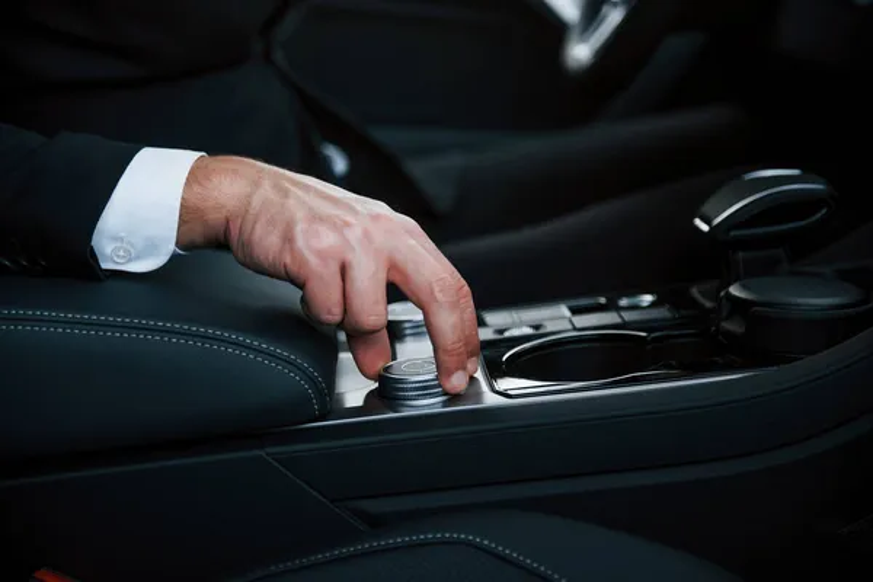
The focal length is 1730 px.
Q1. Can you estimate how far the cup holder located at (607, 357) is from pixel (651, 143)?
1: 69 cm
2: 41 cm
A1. 2

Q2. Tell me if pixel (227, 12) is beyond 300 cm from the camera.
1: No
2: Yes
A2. 1

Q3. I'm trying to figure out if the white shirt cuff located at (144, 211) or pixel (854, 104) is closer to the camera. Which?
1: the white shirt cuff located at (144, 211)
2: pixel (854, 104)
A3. 1

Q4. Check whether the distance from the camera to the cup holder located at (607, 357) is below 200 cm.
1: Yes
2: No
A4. 1

